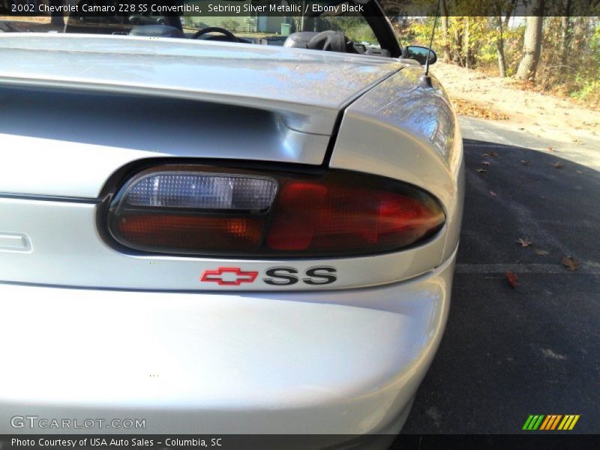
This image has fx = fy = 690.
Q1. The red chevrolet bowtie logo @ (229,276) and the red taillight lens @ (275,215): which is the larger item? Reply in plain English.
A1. It'd be the red taillight lens.

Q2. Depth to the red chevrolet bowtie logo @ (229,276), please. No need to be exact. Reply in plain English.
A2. Around 107 cm.

